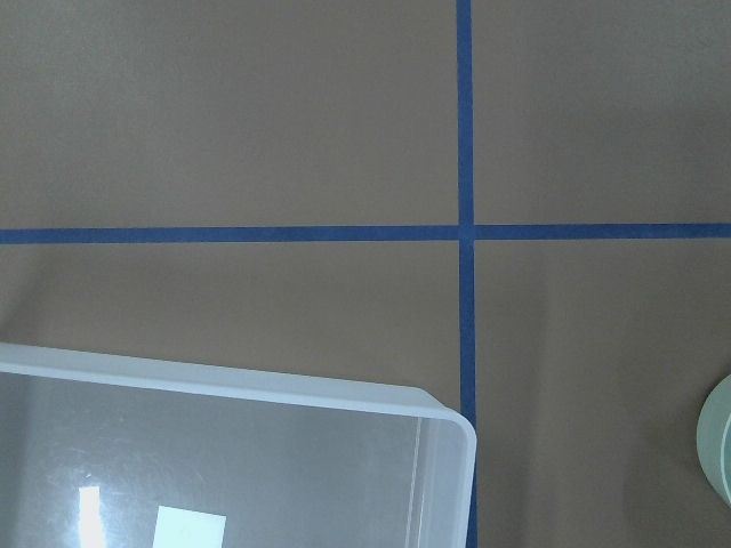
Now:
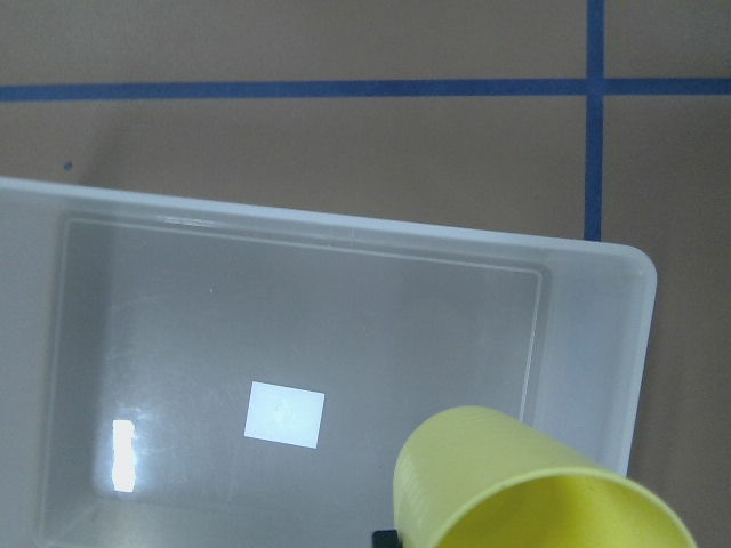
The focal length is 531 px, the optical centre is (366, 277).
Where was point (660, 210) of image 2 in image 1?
[529, 341]
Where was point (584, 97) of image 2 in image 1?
[457, 242]
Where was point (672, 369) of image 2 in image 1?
[546, 486]
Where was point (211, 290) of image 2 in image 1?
[122, 419]
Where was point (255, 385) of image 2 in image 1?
[161, 509]
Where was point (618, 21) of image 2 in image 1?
[484, 175]
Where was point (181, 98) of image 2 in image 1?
[97, 244]
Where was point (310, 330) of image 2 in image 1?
[213, 455]
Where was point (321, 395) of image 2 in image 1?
[222, 517]
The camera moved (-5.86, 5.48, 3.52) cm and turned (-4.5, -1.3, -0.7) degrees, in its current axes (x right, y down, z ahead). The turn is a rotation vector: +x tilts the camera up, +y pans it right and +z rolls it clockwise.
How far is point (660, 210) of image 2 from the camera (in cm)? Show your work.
Same point in image 1: (529, 341)
Lens distortion: small
Without the rotation = (529, 341) rotated by (4.5, 1.3, 0.7) degrees = (541, 301)
Parallax in x = 541 - 660 = -119 px
Pixels from centre = 541 - 366 = 175 px
Depth = (focal length * move right - pixels from centre * move ahead) / parallax = (531 * (-5.86) - 175 * 3.52) / (-119) = (-3111.66 - 616) / (-119) = -3727.66 / (-119) = 31.3 cm
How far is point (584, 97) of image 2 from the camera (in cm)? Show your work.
Same point in image 1: (457, 242)
Lens distortion: small
Without the rotation = (457, 242) rotated by (4.5, 1.3, 0.7) degrees = (471, 201)
Parallax in x = 471 - 584 = -113 px
Pixels from centre = 471 - 366 = 105 px
Depth = (focal length * move right - pixels from centre * move ahead) / parallax = (531 * (-5.86) - 105 * 3.52) / (-113) = (-3111.66 - 369.6) / (-113) = -3481.26 / (-113) = 30.8 cm
